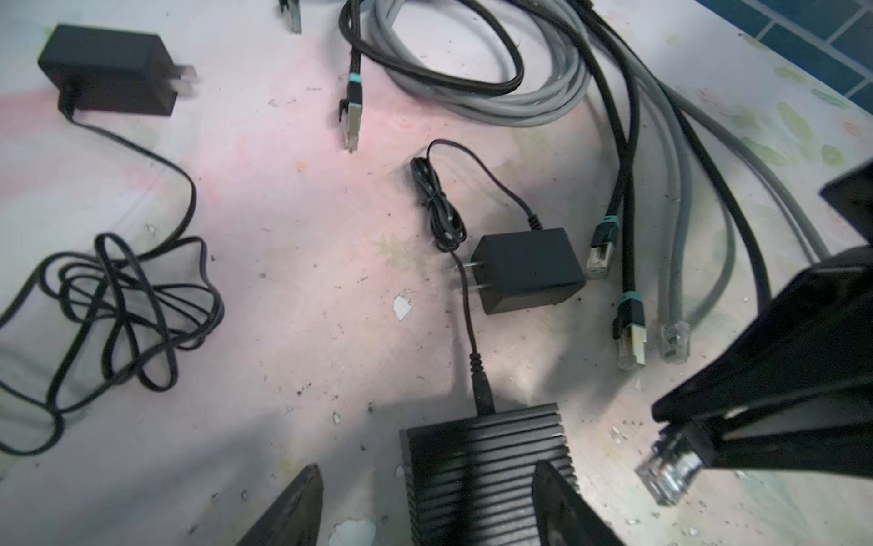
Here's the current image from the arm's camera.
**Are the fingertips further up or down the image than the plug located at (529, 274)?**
Down

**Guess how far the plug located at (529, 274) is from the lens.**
155 millimeters

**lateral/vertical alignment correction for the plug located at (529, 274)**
Right by 55 millimeters and up by 28 millimeters

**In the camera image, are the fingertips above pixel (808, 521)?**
Yes

